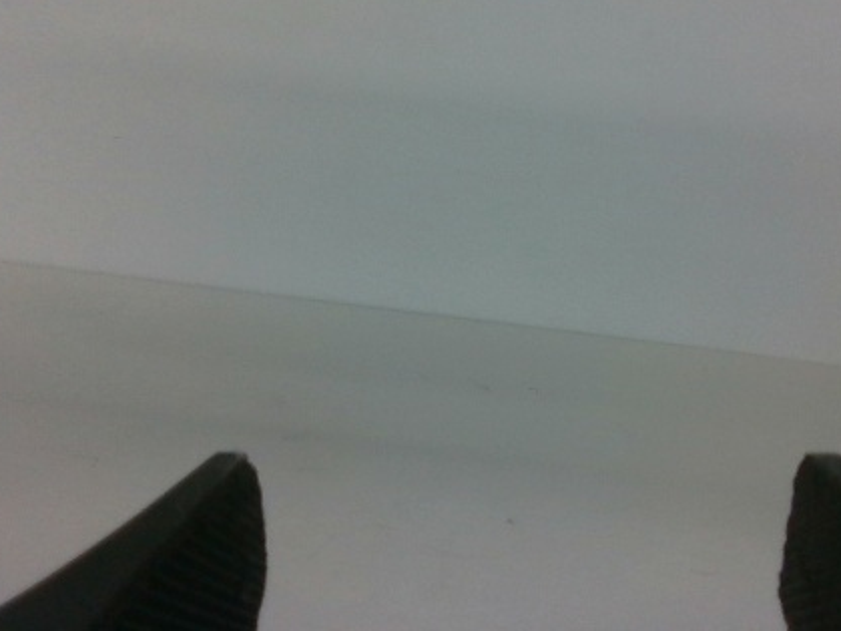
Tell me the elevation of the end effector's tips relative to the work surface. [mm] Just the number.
247

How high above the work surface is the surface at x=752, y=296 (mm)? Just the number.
44

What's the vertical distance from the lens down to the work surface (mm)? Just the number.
326

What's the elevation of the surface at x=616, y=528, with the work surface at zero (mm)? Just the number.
0

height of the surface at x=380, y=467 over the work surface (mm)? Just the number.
0

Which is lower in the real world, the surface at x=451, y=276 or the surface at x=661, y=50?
surface at x=451, y=276

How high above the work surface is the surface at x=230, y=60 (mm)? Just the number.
169

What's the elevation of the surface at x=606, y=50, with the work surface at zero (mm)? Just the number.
204

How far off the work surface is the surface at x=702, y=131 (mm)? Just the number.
159

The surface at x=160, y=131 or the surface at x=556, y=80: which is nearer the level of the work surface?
surface at x=160, y=131

